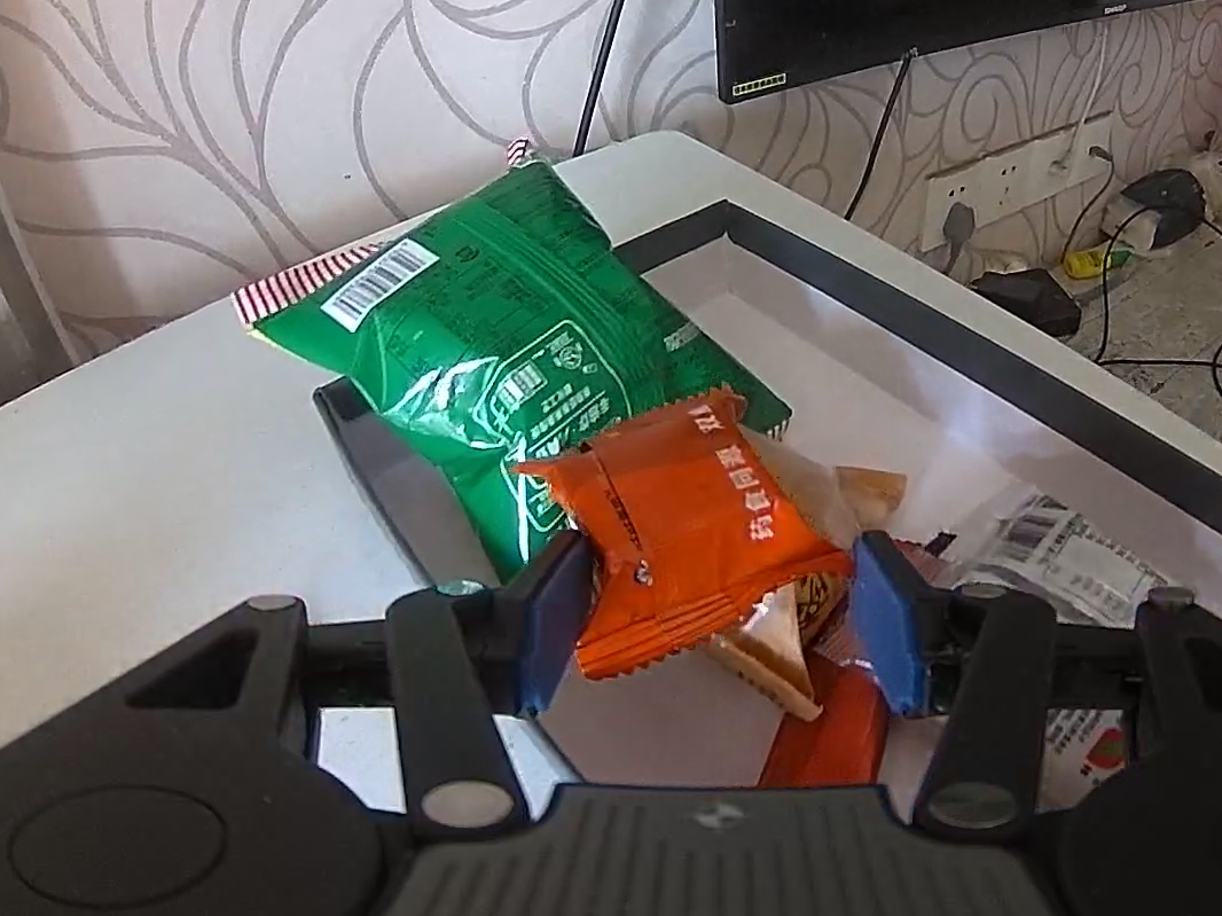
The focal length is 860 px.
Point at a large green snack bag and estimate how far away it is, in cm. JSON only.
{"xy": [498, 331], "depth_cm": 20.8}
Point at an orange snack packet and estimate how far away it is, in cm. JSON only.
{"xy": [689, 523], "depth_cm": 14.7}
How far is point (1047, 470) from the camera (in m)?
0.251
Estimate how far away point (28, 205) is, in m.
0.371
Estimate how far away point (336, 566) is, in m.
0.242
